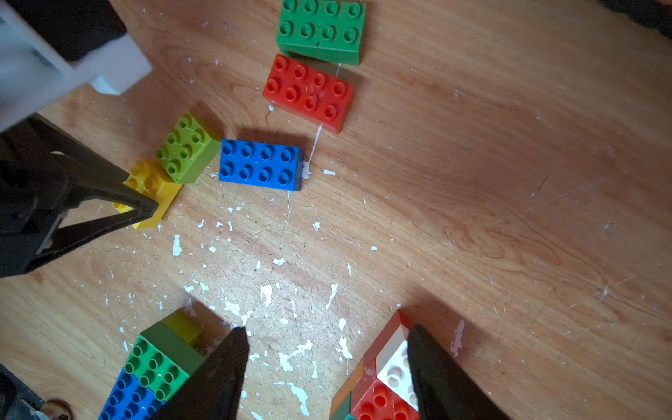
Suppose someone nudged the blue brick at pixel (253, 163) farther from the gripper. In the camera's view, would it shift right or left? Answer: Left.
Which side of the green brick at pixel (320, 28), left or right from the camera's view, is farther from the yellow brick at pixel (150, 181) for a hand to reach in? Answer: Right.
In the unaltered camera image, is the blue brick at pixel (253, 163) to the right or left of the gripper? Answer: Left.
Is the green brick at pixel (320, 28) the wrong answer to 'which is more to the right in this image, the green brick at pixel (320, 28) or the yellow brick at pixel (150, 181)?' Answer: No.
